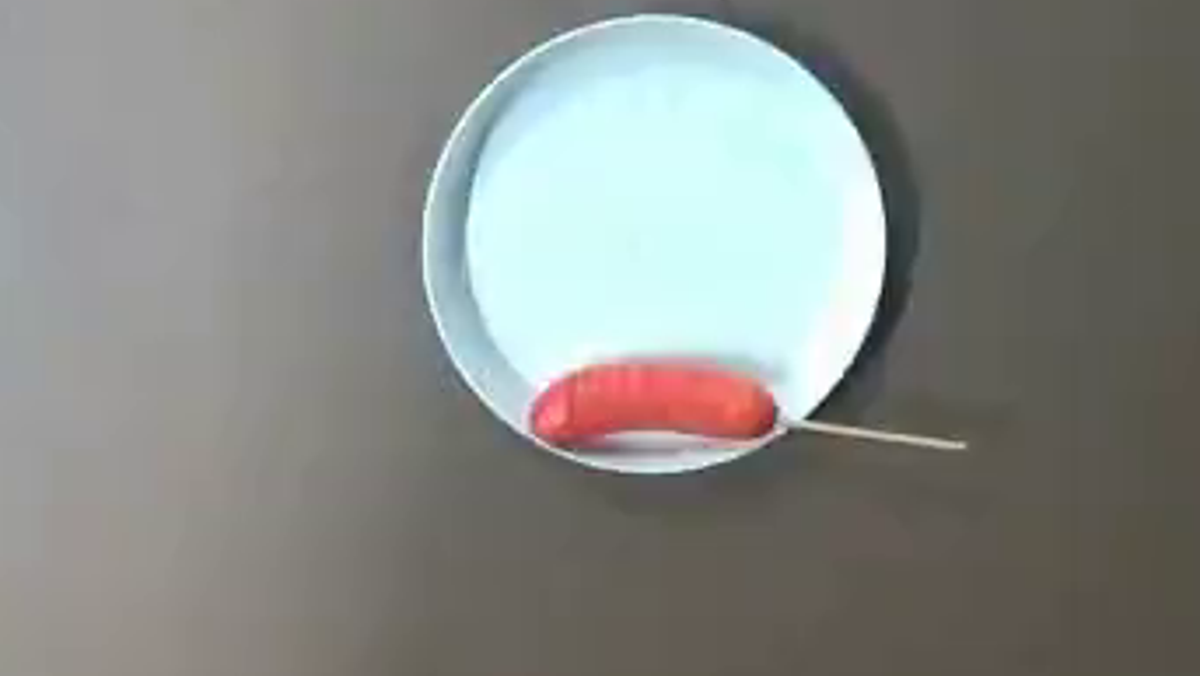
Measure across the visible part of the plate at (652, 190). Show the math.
Physical span ≈ 18.2 cm
Opposite edges: (424, 238), (881, 202)
Span in pixels = √((881 − 424)² + (238 − 202)²) = 458 px
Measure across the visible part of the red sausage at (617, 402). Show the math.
Physical span ≈ 9.4 cm
Opposite edges: (532, 406), (770, 397)
Span in pixels = √((770 − 532)² + (406 − 397)²) = 238 px
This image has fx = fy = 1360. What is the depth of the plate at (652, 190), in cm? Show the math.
Distance = focal length × physical span ÷ span in pixels = 1360 × 18.2 ÷ 458 = 54.0 cm
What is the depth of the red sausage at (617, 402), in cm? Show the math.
Distance = focal length × physical span ÷ span in pixels = 1360 × 9.4 ÷ 238 = 53.7 cm
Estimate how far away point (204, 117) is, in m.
0.560
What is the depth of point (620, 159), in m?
0.548
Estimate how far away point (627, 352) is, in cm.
56.1
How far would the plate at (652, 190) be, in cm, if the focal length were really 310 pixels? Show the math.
Distance = focal length × physical span ÷ span in pixels = 310 × 18.2 ÷ 458 = 12.3 cm
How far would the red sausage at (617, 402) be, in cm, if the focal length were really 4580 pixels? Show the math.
Distance = focal length × physical span ÷ span in pixels = 4580 × 9.4 ÷ 238 = 180.9 cm
